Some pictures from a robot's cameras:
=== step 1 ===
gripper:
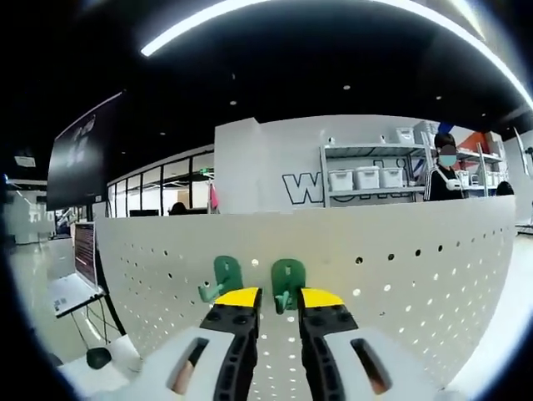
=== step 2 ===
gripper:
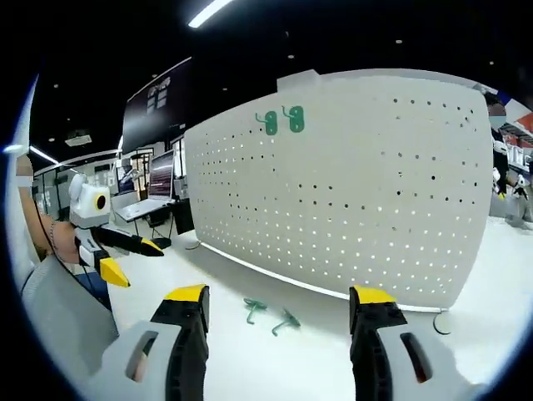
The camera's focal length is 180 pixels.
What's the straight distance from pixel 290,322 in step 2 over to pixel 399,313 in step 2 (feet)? 0.8 ft
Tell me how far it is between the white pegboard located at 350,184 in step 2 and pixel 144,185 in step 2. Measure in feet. 15.9 ft
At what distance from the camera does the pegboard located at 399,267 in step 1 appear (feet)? 0.3 ft
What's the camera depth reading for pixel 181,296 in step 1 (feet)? 0.5 ft
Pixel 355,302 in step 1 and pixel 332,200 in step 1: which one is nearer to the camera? pixel 355,302 in step 1
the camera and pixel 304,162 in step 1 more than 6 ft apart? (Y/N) Y
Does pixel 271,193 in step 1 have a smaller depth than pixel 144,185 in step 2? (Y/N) Y
